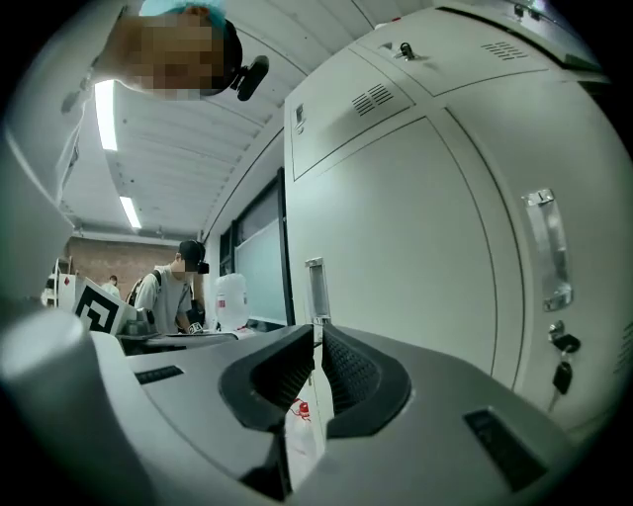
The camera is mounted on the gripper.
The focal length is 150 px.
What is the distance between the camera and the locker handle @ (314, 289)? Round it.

about 24 cm

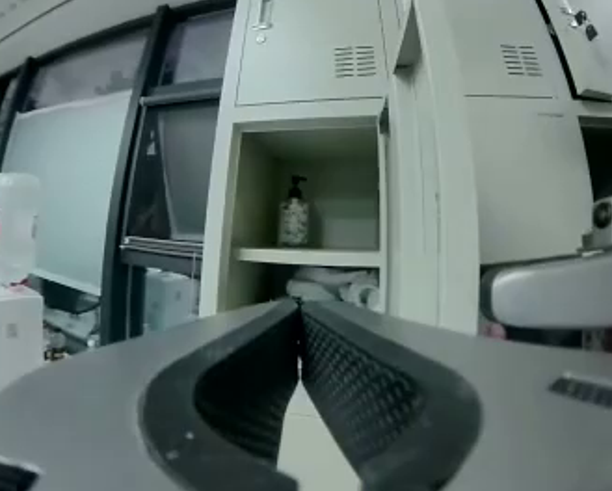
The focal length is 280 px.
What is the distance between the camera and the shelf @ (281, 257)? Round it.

about 46 cm

